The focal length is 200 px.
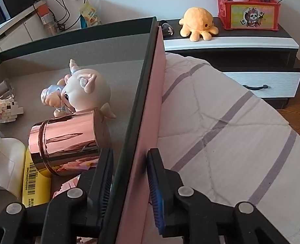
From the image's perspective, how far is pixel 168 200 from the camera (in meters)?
0.075

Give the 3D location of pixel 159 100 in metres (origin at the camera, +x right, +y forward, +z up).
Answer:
(0.009, 0.178, 0.019)

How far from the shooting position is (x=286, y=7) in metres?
0.913

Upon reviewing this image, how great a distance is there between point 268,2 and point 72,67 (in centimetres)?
112.8

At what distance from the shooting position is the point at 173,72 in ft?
0.730

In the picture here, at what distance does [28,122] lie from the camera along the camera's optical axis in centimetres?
20.5

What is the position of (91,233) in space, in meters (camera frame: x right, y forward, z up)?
(-0.021, 0.067, -0.043)

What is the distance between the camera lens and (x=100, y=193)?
78 millimetres

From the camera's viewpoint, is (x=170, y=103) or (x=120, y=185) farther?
(x=170, y=103)

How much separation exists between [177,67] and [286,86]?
1.020 metres

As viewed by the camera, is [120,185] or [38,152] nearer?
[120,185]

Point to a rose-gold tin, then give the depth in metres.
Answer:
(67,143), 0.125 metres

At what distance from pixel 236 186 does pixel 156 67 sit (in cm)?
11.6

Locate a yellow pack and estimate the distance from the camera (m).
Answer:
[36, 183], 0.134 m

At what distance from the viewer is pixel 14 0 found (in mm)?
824

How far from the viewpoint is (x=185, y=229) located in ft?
0.226

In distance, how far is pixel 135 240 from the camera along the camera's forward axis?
0.100 meters

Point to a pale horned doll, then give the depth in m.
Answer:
(83,87), 0.143 m

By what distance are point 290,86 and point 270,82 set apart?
0.152 m

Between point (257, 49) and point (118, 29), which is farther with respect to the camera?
point (257, 49)
